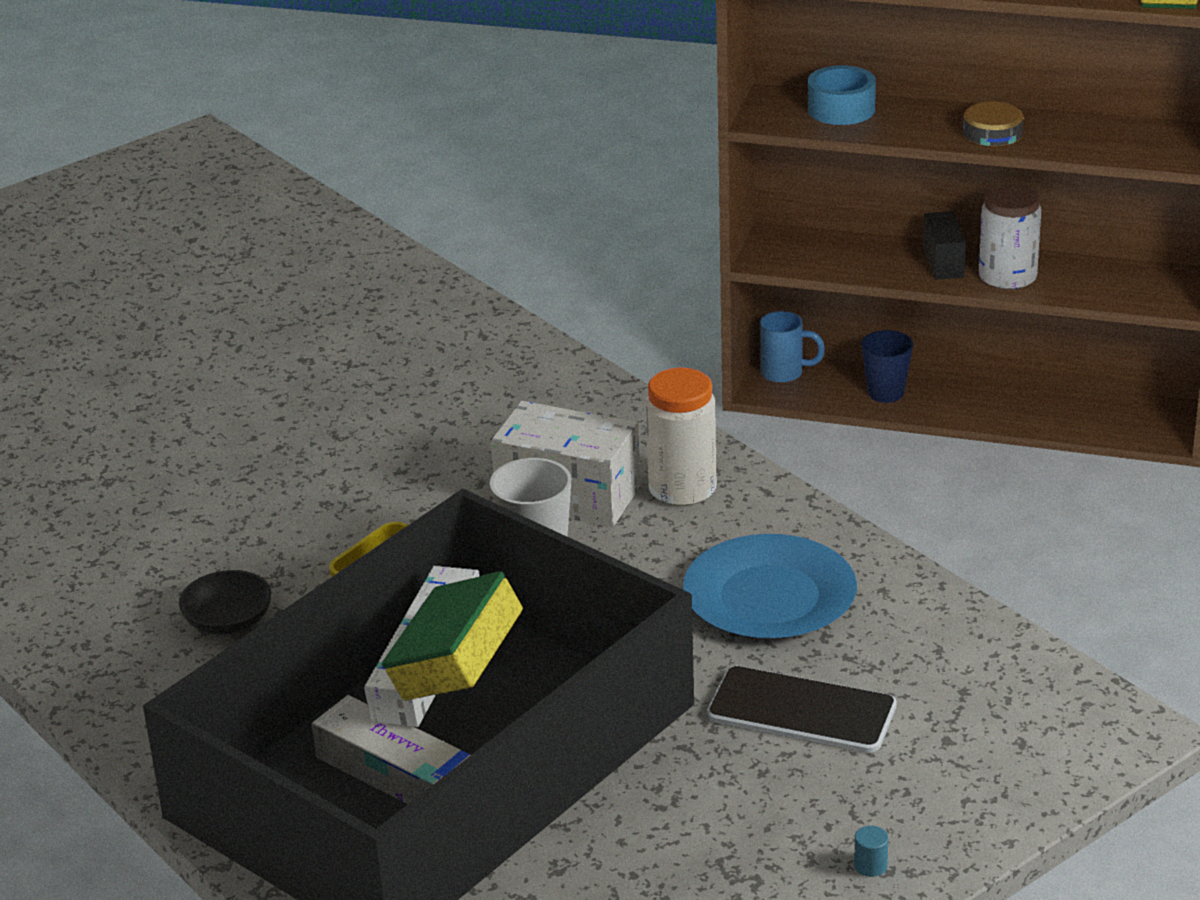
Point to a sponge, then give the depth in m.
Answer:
(452, 636), 2.062 m

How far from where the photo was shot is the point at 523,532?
88.20 inches

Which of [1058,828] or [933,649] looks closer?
[1058,828]

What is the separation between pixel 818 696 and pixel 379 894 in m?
0.457

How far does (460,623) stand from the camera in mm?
2077

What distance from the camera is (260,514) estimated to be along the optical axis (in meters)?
2.472

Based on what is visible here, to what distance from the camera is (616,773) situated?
213.7cm

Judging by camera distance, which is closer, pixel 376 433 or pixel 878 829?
pixel 878 829

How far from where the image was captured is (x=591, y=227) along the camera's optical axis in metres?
4.519

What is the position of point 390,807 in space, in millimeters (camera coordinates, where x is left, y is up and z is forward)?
(173, -295, 2109)

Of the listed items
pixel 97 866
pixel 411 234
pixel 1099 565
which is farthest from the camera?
pixel 411 234

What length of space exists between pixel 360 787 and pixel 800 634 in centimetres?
41.5

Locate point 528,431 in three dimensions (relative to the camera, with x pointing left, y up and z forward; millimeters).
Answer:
(68, 18, 2439)

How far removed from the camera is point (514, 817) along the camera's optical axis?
2.043 m

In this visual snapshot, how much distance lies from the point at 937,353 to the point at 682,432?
1.701 metres

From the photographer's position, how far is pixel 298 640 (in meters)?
2.160

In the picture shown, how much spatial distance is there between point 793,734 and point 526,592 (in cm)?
28.1

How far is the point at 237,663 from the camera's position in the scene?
6.915ft

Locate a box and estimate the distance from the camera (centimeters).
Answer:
(581,451), 240.6 centimeters
